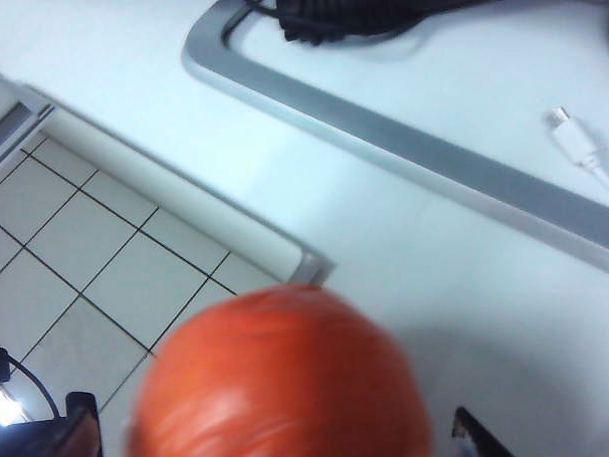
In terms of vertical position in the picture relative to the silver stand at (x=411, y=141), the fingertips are further down.
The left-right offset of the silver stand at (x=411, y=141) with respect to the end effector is 47 millimeters right.
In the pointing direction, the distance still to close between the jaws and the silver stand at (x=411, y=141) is 129 millimeters.
